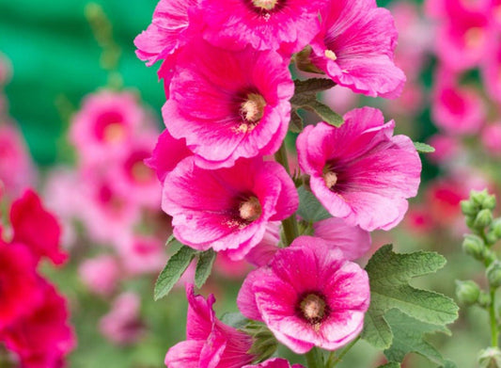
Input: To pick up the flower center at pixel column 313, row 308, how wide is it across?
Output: Around 0.018 m, I'd say.
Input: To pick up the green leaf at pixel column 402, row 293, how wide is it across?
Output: Around 0.074 m, I'd say.
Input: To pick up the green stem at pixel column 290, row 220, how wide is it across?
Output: Around 0.011 m, I'd say.
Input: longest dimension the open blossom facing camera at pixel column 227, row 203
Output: Probably 0.091 m.
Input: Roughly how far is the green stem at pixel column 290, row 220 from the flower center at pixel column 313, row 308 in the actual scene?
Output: It's about 0.076 m.
